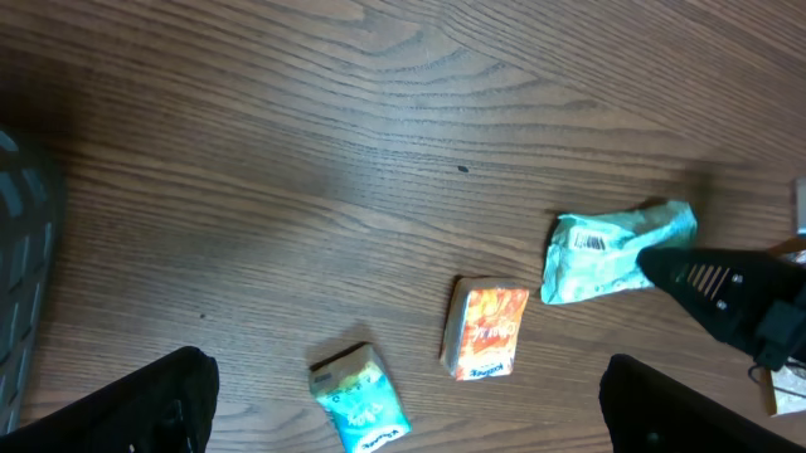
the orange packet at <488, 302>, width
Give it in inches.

approximately 2.2 in

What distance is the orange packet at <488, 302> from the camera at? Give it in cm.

approximately 29.7 cm

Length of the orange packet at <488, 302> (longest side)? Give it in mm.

approximately 78 mm

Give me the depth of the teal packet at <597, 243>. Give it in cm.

approximately 30.9 cm

